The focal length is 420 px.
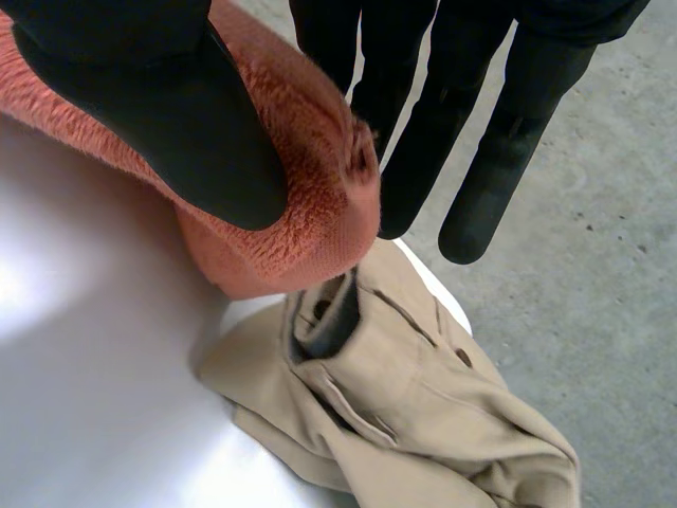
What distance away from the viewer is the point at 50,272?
190mm

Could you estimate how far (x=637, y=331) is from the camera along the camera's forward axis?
0.604 m

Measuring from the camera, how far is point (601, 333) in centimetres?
61.8

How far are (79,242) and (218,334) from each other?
0.087m

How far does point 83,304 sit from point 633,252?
0.647 meters

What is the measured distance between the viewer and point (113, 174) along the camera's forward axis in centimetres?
25.8

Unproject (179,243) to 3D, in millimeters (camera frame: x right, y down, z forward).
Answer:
(-98, -4, 262)

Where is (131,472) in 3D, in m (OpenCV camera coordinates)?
(-0.080, 0.087, 0.163)

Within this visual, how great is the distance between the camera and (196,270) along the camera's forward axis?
0.259 m

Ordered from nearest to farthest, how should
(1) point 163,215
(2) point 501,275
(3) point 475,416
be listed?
(3) point 475,416, (1) point 163,215, (2) point 501,275

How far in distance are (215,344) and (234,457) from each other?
0.201 ft

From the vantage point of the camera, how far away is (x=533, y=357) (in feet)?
2.153

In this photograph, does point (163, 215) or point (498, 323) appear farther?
point (498, 323)

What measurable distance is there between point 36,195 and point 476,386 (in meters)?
0.238

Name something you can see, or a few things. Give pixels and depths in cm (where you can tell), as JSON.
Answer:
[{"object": "towel", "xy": [307, 201]}, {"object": "beige garment", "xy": [403, 423], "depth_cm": 18.7}]

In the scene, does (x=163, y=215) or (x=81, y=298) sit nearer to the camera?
(x=81, y=298)

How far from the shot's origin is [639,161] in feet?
1.732

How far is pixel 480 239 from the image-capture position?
0.403 ft
